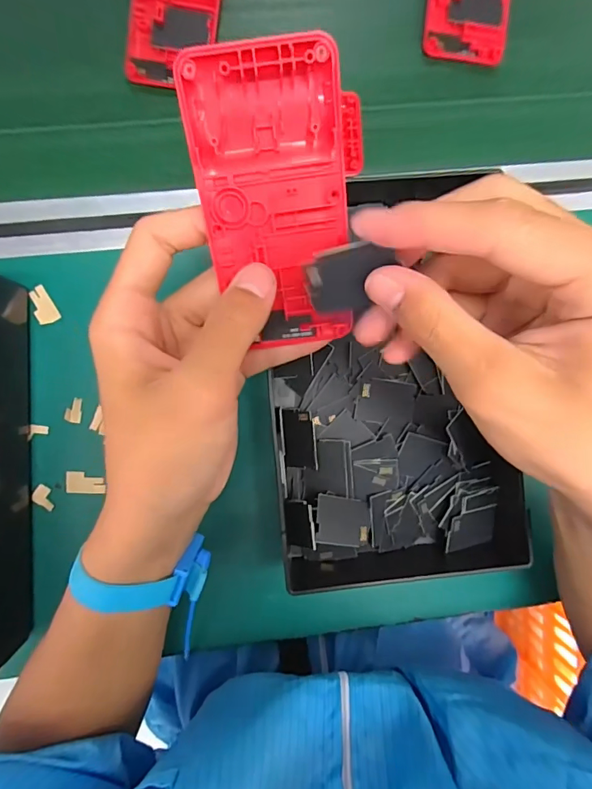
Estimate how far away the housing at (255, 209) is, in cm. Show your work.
Edges: (257, 37), (305, 342)
Real span ~ 13.3 cm
Span in pixels = sqrt((305 - 257)**2 + (342 - 37)**2) = 309 px
Focal length ~ 450 px
Depth = focal length * real span / span in pixels = 450 * 13.3 / 309 = 19.4 cm
